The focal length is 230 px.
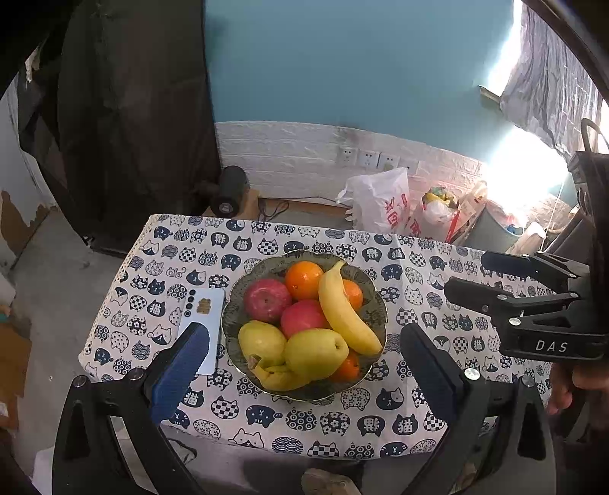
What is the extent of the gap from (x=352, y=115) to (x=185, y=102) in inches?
23.20

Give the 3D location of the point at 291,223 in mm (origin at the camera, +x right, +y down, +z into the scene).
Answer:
(-52, -152, 1048)

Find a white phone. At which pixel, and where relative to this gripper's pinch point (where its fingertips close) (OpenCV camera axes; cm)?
(212, 323), offset (-15.1, 7.7, 22.8)

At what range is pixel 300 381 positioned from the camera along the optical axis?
270mm

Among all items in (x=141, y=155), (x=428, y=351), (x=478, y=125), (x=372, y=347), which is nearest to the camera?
(x=428, y=351)

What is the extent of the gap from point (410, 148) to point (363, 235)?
1.911 ft

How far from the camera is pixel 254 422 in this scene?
253 millimetres

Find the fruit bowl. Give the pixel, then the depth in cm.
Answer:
[375, 304], 34.6 cm

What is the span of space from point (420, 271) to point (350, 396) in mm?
273

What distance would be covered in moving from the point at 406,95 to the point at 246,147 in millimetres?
675

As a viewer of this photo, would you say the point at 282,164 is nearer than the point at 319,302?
No

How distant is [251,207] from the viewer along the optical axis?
0.98 metres

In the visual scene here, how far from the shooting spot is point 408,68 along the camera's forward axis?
0.55m

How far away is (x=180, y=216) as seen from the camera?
0.49 m

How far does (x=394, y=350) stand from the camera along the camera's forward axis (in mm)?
322

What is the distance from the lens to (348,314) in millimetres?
286

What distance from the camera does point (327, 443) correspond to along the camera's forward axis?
0.23 m

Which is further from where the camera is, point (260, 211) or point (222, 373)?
point (260, 211)

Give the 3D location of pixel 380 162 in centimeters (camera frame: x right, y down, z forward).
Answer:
(31.4, -38.5, 86.0)

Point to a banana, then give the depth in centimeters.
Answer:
(344,310), 29.0 centimeters

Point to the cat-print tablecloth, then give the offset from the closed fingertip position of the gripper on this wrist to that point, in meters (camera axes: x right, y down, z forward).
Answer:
(266, 415), offset (-0.050, 0.182, 0.134)
